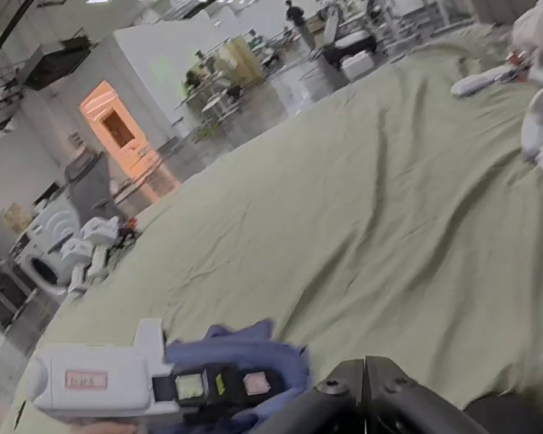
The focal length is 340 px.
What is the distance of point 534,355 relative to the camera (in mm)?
187

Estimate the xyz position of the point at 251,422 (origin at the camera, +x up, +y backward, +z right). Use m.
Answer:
(-0.178, -0.272, -0.028)

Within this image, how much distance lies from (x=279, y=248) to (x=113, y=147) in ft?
25.60

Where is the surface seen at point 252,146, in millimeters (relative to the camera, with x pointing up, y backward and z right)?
(240, -1188, -70)

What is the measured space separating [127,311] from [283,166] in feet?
1.66

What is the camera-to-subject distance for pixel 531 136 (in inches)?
13.53

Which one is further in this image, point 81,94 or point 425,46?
point 81,94

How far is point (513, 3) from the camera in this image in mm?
632

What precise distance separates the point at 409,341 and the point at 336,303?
0.11 m

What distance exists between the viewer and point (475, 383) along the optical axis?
0.21 metres

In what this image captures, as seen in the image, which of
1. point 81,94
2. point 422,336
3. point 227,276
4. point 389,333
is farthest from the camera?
point 81,94

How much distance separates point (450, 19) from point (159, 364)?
432.8 cm

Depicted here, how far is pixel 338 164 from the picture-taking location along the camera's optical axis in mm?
658

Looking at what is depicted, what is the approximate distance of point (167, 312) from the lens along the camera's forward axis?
2.031ft

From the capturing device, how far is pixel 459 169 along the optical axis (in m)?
0.42

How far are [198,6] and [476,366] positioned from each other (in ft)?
27.29

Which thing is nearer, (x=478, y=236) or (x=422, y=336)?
(x=422, y=336)

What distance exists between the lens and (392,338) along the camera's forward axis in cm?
29.3

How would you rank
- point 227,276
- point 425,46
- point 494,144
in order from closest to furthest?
point 494,144 < point 227,276 < point 425,46

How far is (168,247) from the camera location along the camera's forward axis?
2.975ft

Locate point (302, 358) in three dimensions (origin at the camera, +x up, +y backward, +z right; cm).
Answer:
(-14.5, -33.6, 2.6)

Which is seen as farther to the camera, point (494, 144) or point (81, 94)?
point (81, 94)

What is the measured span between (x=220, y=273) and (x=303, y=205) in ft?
0.62
